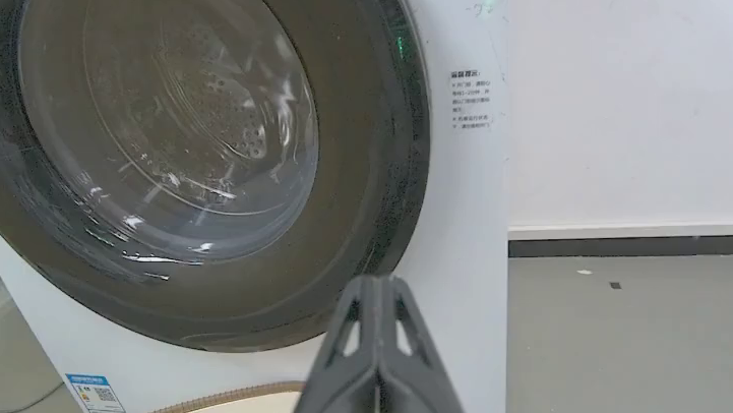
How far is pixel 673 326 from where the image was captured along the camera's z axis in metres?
0.80

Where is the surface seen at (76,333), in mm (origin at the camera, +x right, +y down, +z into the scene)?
(-378, 165, 629)

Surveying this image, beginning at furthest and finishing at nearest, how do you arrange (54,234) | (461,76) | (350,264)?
1. (54,234)
2. (350,264)
3. (461,76)

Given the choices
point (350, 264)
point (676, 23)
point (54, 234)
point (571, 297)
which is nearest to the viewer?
point (350, 264)

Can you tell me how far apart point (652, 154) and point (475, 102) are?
0.65m

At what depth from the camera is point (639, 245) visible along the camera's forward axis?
0.97 m

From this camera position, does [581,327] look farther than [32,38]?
Yes

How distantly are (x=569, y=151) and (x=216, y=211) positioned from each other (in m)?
0.66

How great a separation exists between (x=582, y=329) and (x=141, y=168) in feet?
2.35

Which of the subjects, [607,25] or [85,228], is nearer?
[85,228]

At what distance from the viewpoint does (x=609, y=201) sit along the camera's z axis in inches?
37.31

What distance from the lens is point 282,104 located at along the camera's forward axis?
0.48 m

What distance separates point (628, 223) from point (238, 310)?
2.577 ft

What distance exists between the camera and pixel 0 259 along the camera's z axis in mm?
594

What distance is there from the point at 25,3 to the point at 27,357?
2.690 feet

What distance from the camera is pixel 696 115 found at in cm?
85.6

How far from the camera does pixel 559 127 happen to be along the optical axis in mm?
907

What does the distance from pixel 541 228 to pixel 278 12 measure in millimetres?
759

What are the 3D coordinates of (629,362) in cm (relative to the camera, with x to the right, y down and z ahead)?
(40.9, 24.1, 74.0)

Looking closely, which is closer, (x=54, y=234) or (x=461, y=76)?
(x=461, y=76)

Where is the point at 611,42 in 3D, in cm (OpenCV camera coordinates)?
(40.0, -26.7, 83.5)

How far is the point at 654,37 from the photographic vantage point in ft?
2.69

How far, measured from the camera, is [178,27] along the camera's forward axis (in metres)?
0.47
